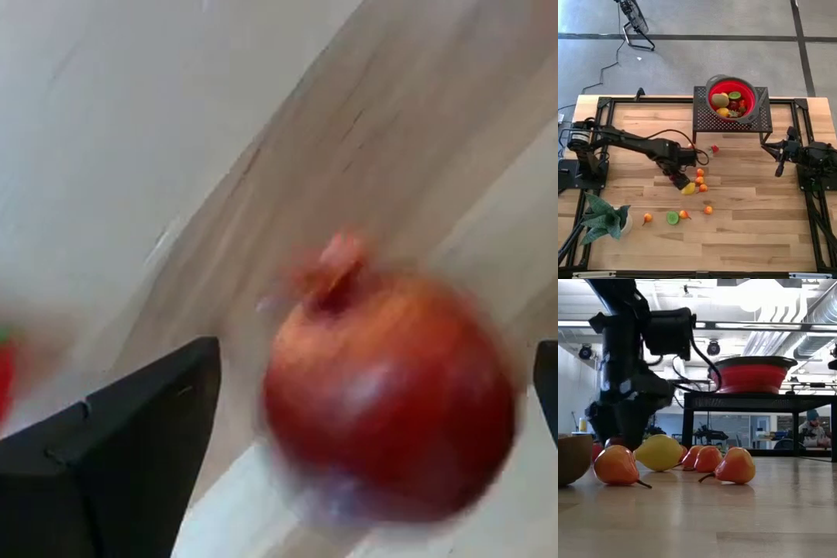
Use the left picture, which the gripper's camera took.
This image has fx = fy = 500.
1. how far r the fingers from the dark-red plum at x=386, y=392
Around 3.2 cm.
